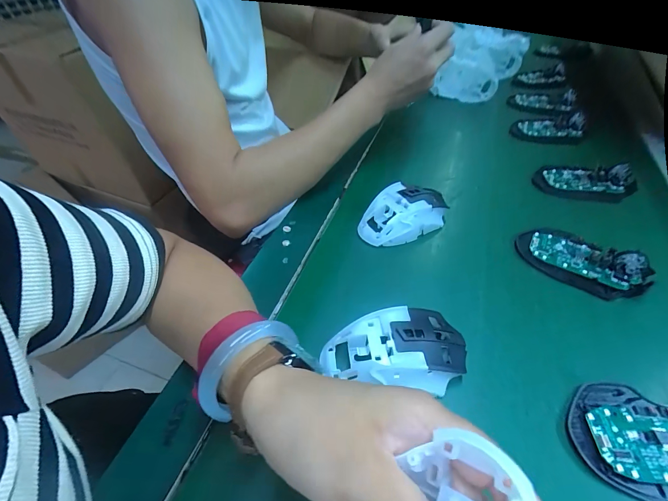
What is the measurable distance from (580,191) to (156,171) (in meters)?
0.85

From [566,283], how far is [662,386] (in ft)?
0.34

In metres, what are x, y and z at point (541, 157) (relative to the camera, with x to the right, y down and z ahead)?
(0.303, -0.135, 0.463)

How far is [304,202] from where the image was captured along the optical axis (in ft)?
1.36

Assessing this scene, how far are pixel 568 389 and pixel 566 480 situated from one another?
0.07 meters

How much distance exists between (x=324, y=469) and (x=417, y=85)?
40.0 cm

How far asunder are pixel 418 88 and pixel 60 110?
34.32 inches

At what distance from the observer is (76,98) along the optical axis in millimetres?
734

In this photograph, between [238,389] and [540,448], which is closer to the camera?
[238,389]

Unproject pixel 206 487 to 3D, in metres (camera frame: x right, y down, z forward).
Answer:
(-0.088, 0.163, 0.219)

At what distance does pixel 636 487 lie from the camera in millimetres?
206

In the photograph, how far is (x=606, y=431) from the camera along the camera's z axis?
0.22m

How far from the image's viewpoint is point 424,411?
0.485 feet

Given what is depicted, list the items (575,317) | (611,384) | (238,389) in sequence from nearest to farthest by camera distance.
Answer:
(238,389) < (611,384) < (575,317)

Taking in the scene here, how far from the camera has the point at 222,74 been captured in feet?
1.47

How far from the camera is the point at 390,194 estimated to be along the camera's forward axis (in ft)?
1.21

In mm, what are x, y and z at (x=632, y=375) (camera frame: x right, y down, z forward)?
(240, 100, 255)

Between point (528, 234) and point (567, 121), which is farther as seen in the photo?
point (567, 121)

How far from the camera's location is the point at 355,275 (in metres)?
0.36

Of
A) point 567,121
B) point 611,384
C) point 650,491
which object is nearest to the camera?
point 650,491

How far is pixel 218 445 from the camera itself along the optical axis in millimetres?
228

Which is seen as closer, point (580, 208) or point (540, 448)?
point (540, 448)

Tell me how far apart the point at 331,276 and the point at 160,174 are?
642mm
